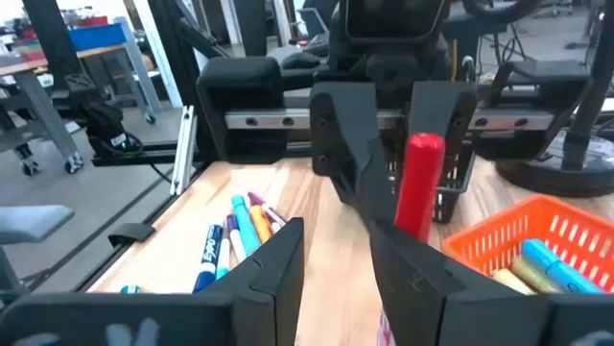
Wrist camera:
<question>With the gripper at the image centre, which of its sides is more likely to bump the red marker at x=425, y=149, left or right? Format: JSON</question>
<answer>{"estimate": "right"}</answer>
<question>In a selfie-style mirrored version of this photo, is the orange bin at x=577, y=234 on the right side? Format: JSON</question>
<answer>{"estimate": "no"}</answer>
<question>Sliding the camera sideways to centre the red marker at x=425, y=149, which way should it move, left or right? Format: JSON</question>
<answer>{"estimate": "right"}</answer>
